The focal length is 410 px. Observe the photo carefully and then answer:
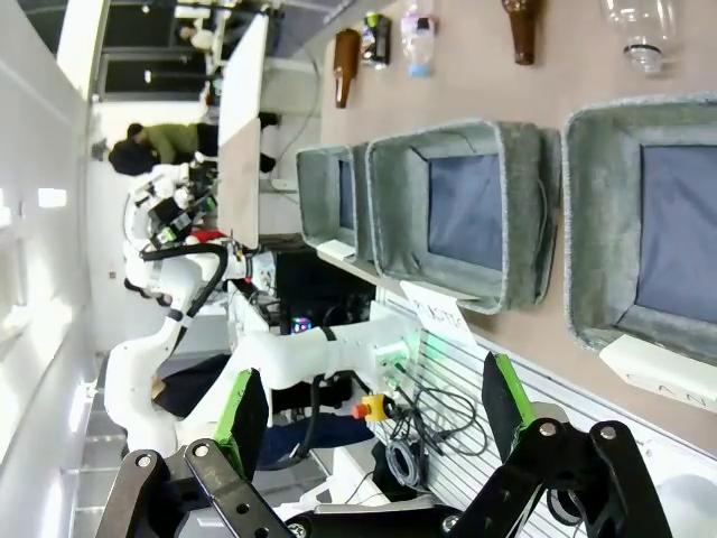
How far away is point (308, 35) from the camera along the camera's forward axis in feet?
10.312

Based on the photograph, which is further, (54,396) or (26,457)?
(54,396)

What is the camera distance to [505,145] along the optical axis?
0.392 m

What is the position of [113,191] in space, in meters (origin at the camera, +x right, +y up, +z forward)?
(-3.289, 1.174, 4.725)

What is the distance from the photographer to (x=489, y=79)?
525mm

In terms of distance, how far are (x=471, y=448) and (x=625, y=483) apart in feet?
2.666

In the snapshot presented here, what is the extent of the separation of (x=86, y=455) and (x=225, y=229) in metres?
2.680

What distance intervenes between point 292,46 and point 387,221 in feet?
11.886

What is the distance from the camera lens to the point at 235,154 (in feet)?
7.096

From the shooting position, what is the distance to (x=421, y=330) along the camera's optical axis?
0.966m

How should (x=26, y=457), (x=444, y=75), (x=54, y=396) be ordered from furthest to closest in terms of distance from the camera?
(x=54, y=396), (x=26, y=457), (x=444, y=75)

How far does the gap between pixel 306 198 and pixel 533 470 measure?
0.911 meters

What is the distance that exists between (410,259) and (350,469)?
728 millimetres

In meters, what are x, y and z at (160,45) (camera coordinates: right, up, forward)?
(-2.769, 3.264, 4.589)

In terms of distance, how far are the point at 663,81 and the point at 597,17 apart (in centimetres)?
11.9

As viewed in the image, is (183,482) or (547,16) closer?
(183,482)

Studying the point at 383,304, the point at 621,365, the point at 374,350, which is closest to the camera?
the point at 621,365

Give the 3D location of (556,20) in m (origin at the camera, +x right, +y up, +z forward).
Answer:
(0.250, 0.325, 0.399)

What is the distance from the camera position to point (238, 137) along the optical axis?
82.72 inches

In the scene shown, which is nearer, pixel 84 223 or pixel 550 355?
pixel 550 355

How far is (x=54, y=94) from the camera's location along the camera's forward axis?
3212 millimetres

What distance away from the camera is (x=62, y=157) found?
3.744 meters

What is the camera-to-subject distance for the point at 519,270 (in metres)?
0.437
